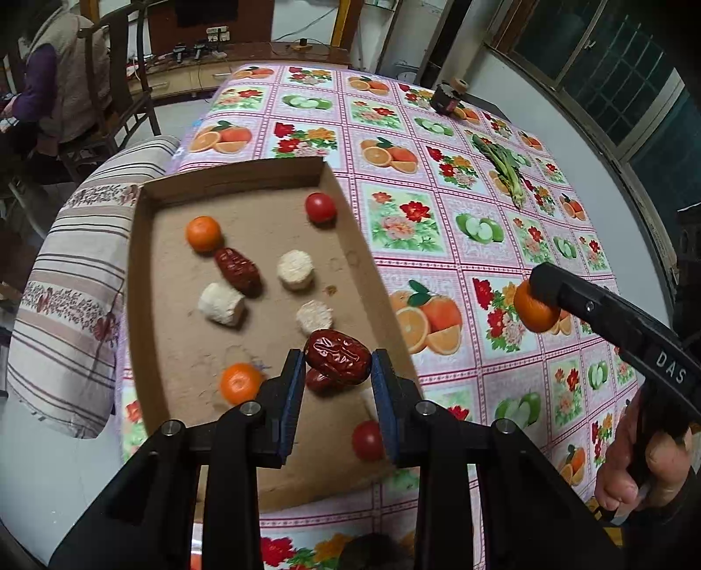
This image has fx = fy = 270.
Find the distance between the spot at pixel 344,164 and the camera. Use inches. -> 13.1 inches.
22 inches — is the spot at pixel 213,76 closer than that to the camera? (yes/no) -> No.
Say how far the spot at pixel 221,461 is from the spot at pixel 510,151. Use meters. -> 0.710 meters.
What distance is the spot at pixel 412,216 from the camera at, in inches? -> 12.5 inches.
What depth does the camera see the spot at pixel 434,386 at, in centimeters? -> 23.7 centimeters.
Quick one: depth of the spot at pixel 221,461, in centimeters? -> 5.4 centimeters.
